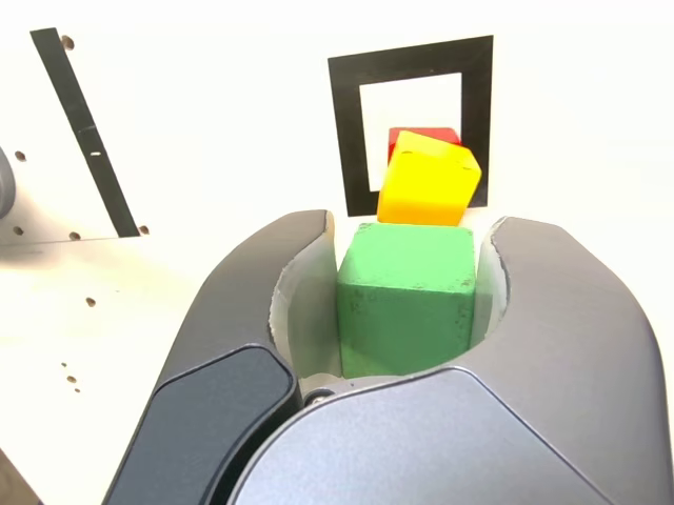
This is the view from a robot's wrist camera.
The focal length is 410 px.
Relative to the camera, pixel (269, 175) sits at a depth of 29 cm.
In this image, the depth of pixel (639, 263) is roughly 29 cm.
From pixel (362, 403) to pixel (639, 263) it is 32 cm.
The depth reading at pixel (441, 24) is 23 cm.
